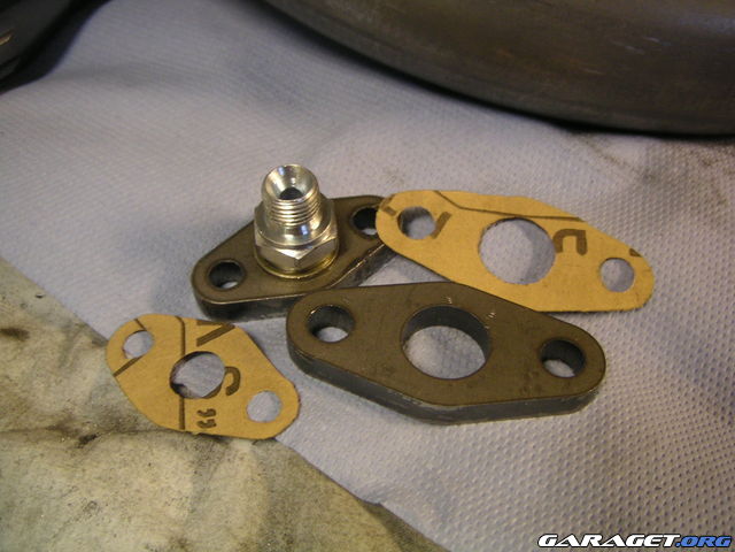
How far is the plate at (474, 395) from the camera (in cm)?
18.5
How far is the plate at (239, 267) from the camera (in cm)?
20.0
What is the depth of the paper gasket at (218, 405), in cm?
18.4
